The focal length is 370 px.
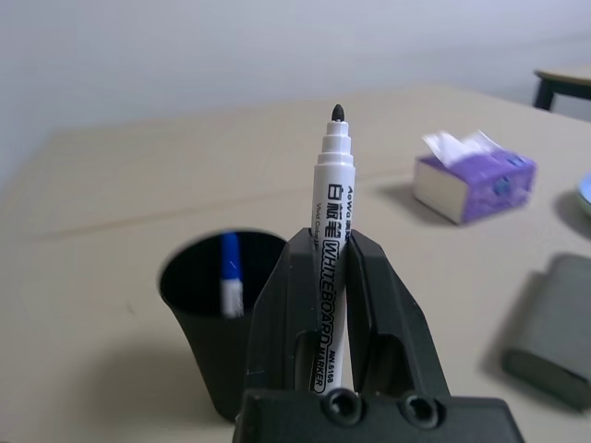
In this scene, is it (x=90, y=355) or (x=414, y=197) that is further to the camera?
(x=414, y=197)

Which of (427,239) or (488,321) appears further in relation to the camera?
(427,239)

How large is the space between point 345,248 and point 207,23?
104.4cm

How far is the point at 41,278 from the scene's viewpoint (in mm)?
403

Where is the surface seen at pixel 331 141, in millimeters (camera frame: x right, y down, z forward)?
(12, -28, 124)

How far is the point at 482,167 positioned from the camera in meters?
0.443

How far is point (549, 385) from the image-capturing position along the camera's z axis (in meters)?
0.259

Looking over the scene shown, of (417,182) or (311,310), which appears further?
(417,182)

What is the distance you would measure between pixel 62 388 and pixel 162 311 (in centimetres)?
9.9

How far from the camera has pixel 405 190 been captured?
0.540 meters

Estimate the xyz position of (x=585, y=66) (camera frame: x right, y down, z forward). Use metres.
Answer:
(0.943, -0.513, 1.176)

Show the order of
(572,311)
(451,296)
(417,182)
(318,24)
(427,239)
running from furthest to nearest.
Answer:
(318,24)
(417,182)
(427,239)
(451,296)
(572,311)

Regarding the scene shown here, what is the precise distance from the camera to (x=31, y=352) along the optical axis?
31.7 cm

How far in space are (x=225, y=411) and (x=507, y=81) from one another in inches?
61.57

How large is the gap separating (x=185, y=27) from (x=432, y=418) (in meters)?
1.105

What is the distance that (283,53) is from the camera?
42.04 inches

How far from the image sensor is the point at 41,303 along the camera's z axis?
0.369 m

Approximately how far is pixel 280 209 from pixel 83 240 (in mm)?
258

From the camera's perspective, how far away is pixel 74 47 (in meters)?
0.901

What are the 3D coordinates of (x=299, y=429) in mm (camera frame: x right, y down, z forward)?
(1, 32, 56)

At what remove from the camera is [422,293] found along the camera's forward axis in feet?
1.180

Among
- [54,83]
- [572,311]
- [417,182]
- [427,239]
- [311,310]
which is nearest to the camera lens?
[311,310]

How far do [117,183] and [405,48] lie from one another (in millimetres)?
1012
